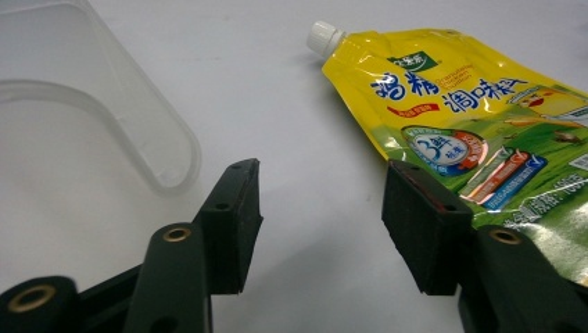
What's the depth of the surface at (199,182) in this frame in cm?
Answer:
14.8 cm
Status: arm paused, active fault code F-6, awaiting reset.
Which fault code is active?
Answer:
Fault code F-6
what is distance of the surface at (372,244) to the camera
Report lengths in cm.
Answer:
12.8 cm
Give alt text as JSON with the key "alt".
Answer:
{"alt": "A black gripper over a white surface with a clear plastic container and a yellow and green pouch"}
What's the depth of the pouch at (450,118) in this frame in cm?
Answer:
17.5 cm
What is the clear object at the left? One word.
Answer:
Container
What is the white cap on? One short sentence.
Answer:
The white cap is on the spout of the yellow and green pouch.
Note to self: check how much farther the surface at (398,39) is from the camera than the surface at (533,167). Report lengths in cm.
Answer:
10.9 cm
